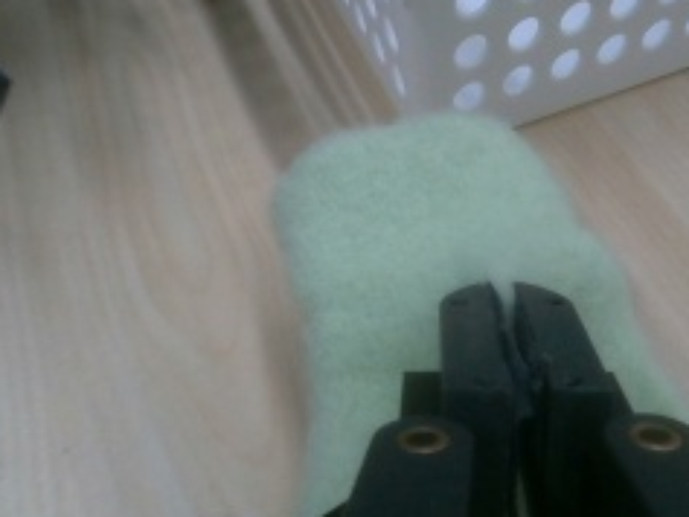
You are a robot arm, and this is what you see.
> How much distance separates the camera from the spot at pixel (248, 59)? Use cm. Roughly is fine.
about 23 centimetres
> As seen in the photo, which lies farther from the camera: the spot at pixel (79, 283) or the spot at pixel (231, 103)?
the spot at pixel (231, 103)
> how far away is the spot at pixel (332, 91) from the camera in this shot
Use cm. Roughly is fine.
about 21 centimetres
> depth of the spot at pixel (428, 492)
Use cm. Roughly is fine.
about 6 centimetres
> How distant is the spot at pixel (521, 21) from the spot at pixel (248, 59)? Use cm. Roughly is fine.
about 10 centimetres
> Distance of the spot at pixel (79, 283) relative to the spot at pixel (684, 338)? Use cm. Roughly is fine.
about 16 centimetres
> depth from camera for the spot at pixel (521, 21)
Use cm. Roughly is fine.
about 15 centimetres
